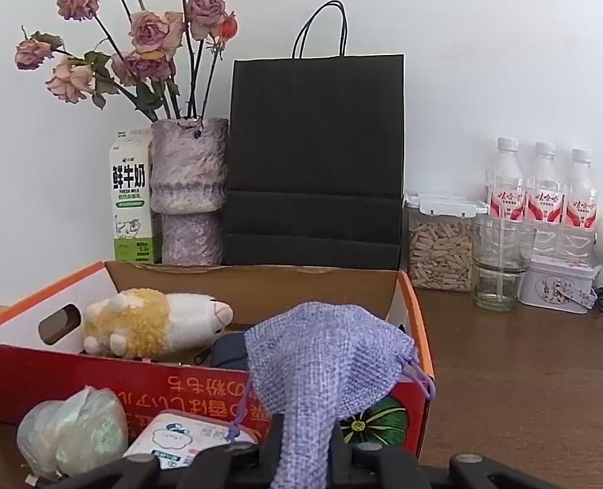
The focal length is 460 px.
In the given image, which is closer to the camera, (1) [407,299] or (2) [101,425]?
(2) [101,425]

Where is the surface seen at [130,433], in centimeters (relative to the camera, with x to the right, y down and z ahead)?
(-10.9, 11.6, 25.7)

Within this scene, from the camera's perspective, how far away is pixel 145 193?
727 millimetres

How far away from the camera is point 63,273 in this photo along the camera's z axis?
3.012 ft

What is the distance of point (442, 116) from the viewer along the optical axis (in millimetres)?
676

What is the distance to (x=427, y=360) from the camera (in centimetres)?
25.1

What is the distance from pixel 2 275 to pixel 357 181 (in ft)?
2.972

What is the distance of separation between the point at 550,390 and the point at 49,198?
3.165 feet

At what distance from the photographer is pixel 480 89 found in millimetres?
653

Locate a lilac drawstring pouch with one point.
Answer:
(324, 364)

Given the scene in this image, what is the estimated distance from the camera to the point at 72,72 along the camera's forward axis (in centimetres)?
57.7

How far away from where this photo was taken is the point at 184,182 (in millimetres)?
672

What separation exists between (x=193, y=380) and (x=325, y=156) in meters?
0.443

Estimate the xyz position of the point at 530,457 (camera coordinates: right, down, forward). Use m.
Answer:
(0.155, 0.138, 0.258)

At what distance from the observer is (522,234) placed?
566mm

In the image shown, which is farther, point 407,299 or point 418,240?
point 418,240

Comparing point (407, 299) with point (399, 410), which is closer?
point (399, 410)

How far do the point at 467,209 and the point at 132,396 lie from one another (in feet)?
1.595
